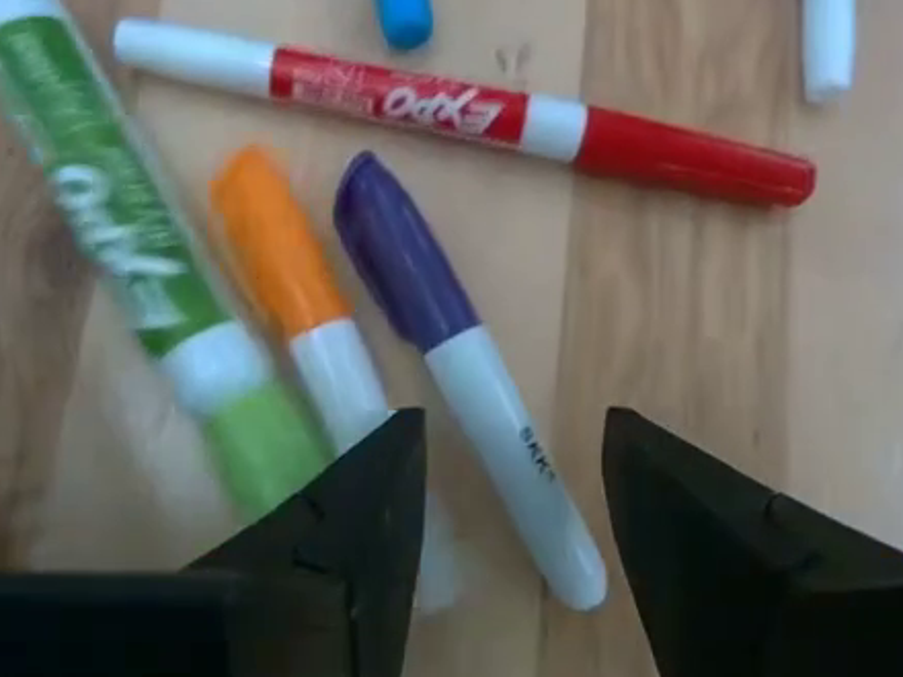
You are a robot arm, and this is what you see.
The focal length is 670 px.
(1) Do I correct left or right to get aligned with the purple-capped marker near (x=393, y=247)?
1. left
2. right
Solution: 1.
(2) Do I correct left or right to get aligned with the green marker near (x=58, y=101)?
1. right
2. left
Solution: 2.
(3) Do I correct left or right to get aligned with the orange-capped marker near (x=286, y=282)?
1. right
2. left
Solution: 2.
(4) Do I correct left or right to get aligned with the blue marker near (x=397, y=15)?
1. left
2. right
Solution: 1.
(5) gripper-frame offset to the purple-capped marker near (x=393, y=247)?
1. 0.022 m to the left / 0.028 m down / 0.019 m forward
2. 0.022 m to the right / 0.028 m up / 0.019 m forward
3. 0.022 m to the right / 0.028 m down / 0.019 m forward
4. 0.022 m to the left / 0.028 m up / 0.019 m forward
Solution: 4.
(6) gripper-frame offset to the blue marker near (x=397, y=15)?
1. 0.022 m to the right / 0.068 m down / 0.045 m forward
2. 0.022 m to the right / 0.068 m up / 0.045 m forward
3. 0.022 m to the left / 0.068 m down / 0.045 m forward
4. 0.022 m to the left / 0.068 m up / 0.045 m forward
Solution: 4.
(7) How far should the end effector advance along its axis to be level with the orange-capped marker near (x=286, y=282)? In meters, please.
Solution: 0.012 m
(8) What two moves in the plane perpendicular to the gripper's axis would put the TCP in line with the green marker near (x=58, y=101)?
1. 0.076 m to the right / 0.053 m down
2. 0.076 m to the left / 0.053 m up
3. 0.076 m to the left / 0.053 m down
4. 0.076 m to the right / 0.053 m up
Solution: 2.
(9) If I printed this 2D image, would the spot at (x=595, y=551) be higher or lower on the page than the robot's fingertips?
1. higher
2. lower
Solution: 2.
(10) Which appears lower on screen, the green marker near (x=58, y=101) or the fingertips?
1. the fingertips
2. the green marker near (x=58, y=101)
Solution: 1.
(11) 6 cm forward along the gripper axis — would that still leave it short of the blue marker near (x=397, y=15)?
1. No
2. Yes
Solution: 1.
